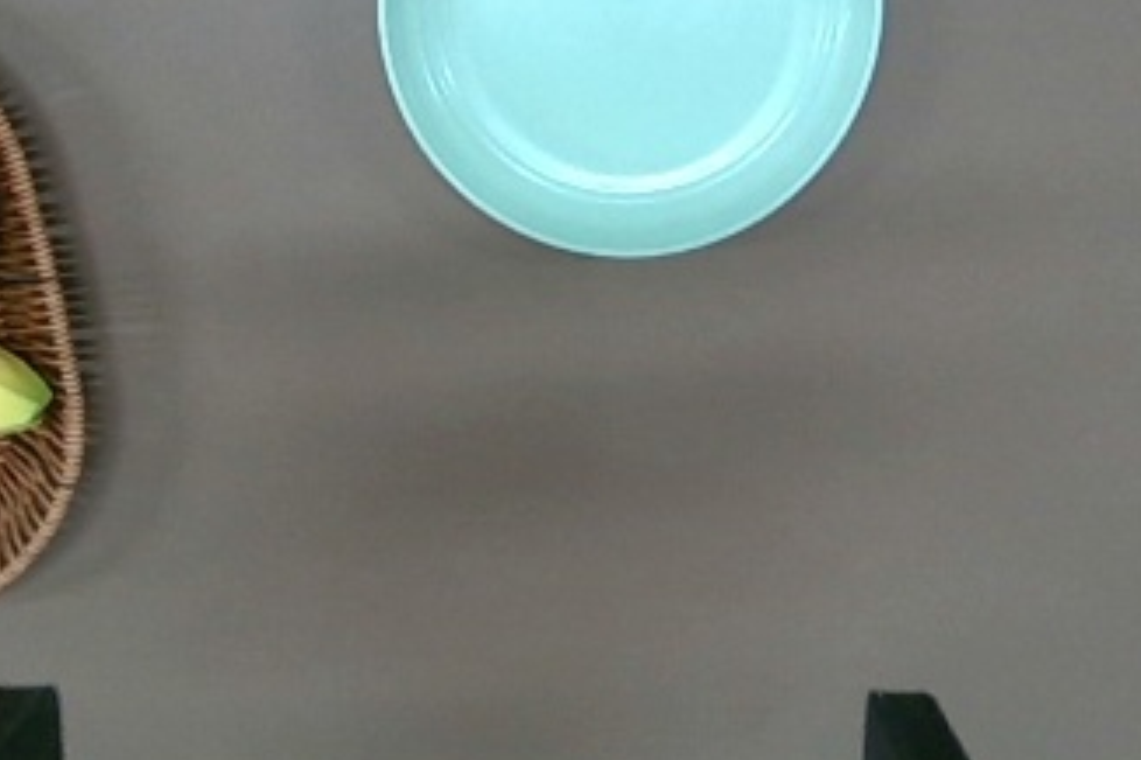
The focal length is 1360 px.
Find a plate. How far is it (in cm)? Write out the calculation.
Pixel: (631, 1)
Edges: (379, 3), (883, 3)
Size in the image = 883 − 379 = 504 px
Real size ≈ 19.7 cm
Depth = focal length × real size / size in the image = 1360 × 19.7 / 504 = 53.2 cm
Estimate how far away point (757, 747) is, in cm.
62.1
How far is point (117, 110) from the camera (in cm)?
56.6
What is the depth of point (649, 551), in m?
0.60
